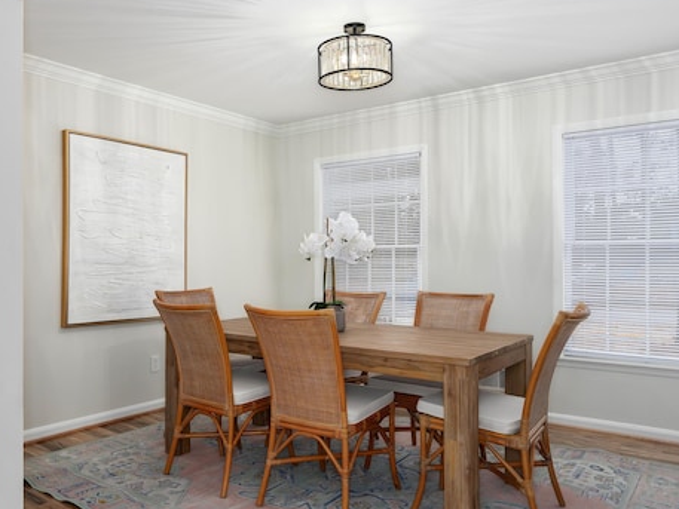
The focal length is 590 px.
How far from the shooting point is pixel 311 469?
10.7 ft

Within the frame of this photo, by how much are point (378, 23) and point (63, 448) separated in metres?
3.16

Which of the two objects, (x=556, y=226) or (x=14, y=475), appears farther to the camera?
(x=556, y=226)

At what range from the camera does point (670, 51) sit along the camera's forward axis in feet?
13.0

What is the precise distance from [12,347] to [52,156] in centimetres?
240

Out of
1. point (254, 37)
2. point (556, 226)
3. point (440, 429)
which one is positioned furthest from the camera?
point (556, 226)

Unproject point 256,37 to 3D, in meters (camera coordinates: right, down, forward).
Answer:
(-0.49, -1.27, 3.46)

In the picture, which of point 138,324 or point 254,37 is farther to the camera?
point 138,324

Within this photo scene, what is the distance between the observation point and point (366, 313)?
421 centimetres

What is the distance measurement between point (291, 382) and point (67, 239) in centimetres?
210

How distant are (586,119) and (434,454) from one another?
276 cm

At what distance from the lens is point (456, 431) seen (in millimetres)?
2468

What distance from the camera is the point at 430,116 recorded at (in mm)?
4898

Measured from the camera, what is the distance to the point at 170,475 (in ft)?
10.2

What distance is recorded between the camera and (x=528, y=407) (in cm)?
249

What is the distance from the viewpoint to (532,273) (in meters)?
4.44

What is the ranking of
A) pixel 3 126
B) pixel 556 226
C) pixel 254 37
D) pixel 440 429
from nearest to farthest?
pixel 3 126 < pixel 440 429 < pixel 254 37 < pixel 556 226

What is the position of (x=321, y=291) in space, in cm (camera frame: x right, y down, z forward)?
(-17, 34, 539)

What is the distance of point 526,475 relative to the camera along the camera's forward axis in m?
2.50

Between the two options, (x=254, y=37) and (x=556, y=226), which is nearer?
(x=254, y=37)

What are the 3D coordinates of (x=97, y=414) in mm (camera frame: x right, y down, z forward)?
(-1739, 1153, 4054)

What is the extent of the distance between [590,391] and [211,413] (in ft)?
8.86

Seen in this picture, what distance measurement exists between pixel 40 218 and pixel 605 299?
12.7 ft
